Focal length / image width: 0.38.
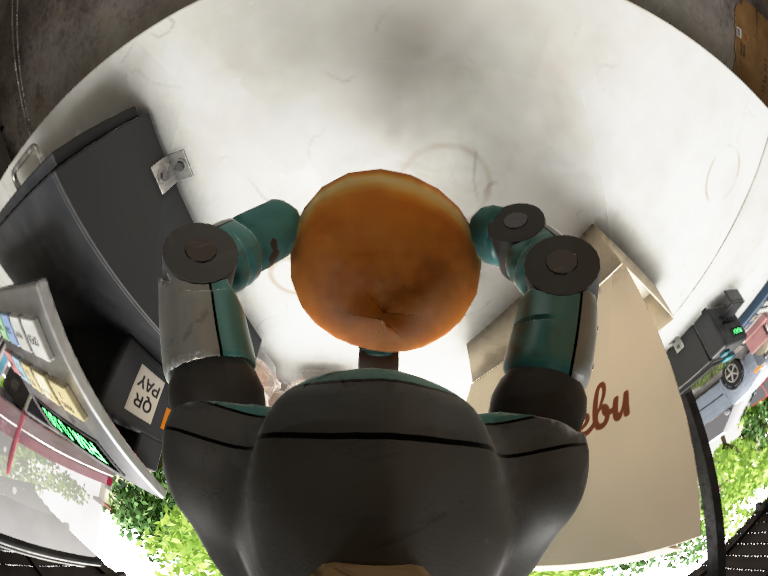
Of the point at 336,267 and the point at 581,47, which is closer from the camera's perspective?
the point at 336,267

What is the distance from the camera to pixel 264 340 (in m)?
0.40

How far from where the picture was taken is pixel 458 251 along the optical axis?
96 mm

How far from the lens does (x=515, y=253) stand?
0.275ft

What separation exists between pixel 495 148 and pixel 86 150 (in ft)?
0.99

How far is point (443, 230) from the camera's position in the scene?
3.61 inches

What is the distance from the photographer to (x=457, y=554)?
0.076ft

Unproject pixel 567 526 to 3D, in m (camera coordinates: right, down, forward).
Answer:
(0.097, 0.126, 0.094)

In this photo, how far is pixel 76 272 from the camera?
0.472 feet

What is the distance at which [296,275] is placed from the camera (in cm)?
10.5

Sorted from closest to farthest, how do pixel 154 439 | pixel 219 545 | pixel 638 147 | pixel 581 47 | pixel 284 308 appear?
pixel 219 545 < pixel 581 47 < pixel 638 147 < pixel 154 439 < pixel 284 308

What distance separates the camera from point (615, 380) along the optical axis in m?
0.14

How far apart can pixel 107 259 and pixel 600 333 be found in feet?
1.21

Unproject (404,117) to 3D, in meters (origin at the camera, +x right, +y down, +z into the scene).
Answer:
(0.015, -0.122, 0.182)

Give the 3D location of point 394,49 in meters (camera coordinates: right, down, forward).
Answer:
(0.007, -0.157, 0.146)

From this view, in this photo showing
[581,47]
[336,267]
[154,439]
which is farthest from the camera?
[154,439]

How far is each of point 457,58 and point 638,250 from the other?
29.7 cm

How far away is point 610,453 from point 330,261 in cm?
17.3

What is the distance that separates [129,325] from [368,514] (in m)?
0.29

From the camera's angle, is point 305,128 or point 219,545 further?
point 305,128

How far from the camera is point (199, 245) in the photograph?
6.8 cm

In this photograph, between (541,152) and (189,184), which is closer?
(541,152)

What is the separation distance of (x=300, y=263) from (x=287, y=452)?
8.0 cm
